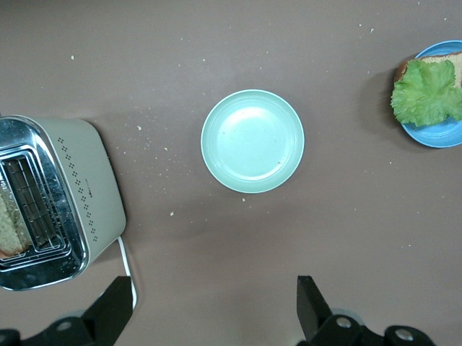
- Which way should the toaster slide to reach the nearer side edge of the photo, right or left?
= left
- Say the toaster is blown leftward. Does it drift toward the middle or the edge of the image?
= the edge
